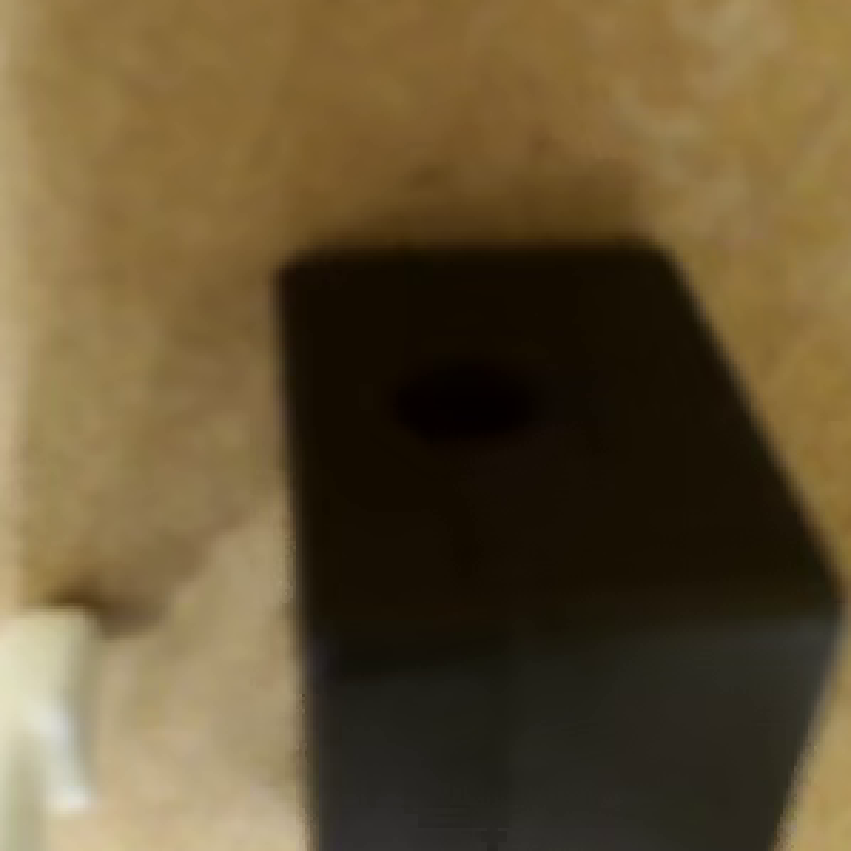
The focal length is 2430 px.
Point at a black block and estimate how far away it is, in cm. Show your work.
Pixel: (567, 590)
Edges: (307, 667), (835, 637)
Apparent span = √((835 − 307)² + (667 − 637)²) = 529 px
Actual span ≈ 1.2 cm
Depth = focal length × actual span / apparent span = 2430 × 1.2 / 529 = 5.5 cm
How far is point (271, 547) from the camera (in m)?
0.089
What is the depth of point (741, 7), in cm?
6.8
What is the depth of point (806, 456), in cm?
8.8
